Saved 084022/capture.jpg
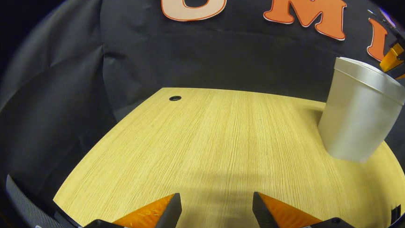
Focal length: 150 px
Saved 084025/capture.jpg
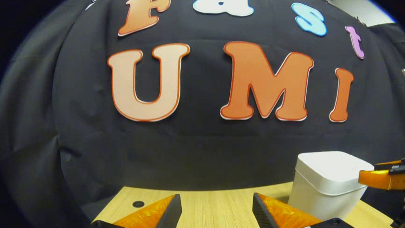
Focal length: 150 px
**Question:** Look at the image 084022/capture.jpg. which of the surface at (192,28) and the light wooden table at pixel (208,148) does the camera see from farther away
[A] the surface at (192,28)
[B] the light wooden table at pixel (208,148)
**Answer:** A

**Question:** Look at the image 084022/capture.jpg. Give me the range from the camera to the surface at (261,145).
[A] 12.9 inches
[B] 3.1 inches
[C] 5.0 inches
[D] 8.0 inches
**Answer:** A

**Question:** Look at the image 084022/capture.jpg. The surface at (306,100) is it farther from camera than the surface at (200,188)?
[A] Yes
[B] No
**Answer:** A

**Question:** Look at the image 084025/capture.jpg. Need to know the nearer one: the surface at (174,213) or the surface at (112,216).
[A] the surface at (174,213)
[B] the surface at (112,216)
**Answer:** A

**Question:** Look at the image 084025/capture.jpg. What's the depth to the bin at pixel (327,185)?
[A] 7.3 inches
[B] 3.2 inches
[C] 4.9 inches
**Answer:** A

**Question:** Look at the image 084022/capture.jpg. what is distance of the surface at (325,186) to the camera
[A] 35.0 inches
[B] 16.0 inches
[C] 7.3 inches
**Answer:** C

